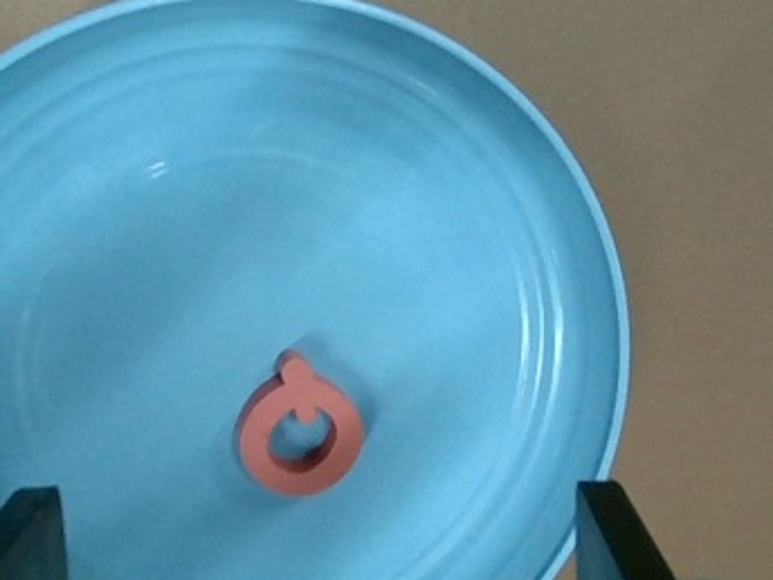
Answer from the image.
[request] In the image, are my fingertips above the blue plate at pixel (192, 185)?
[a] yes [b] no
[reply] b
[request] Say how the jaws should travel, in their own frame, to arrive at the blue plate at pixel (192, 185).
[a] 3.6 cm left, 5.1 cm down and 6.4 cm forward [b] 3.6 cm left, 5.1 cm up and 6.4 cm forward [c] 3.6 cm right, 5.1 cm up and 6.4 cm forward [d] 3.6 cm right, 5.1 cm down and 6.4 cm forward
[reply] b
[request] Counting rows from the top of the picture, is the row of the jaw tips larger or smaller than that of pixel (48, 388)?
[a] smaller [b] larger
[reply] b
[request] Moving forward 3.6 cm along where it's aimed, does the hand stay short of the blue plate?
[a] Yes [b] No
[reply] a
